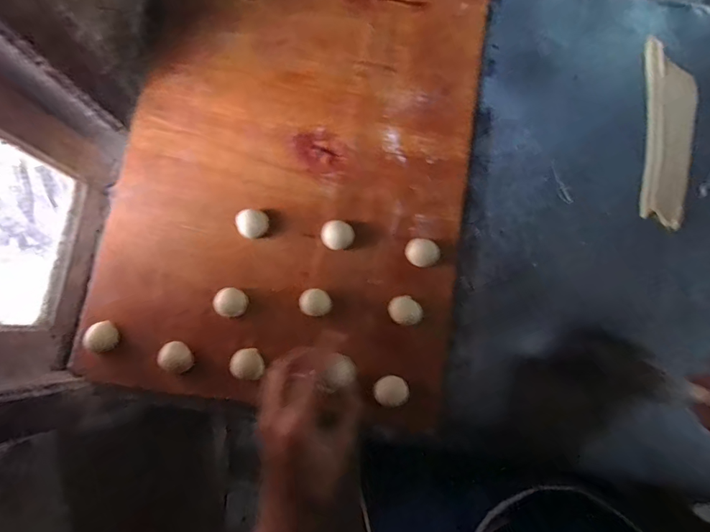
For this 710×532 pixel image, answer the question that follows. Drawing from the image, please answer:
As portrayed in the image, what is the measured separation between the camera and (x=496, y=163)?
524 millimetres

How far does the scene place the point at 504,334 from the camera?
50.4 cm

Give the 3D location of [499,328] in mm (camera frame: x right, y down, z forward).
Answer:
(173, 75, 504)

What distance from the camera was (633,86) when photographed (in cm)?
53.4

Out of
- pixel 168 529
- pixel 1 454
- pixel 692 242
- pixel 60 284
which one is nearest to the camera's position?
pixel 1 454

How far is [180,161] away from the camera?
0.528m

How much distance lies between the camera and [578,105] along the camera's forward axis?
525 millimetres

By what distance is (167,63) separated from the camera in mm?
544

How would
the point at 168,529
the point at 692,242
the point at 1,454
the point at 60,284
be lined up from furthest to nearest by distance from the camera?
1. the point at 168,529
2. the point at 60,284
3. the point at 692,242
4. the point at 1,454

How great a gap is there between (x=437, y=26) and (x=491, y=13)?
8.5 centimetres

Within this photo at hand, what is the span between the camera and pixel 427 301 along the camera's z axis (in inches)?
19.69

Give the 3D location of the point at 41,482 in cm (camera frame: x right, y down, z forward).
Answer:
(-36.0, 24.8, 50.9)

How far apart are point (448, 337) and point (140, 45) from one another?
1.755 ft

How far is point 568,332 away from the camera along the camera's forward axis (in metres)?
0.497

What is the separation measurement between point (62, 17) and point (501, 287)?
569 mm

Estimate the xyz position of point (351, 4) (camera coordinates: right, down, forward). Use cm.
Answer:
(-0.5, -34.7, 55.6)

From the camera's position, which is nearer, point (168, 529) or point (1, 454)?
point (1, 454)

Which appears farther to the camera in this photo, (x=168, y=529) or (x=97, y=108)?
(x=168, y=529)

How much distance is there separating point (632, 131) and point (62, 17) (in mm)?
675

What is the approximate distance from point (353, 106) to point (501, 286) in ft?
0.953

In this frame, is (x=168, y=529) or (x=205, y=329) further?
(x=168, y=529)

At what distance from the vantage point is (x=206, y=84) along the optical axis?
0.545m

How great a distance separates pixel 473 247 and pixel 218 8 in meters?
0.450
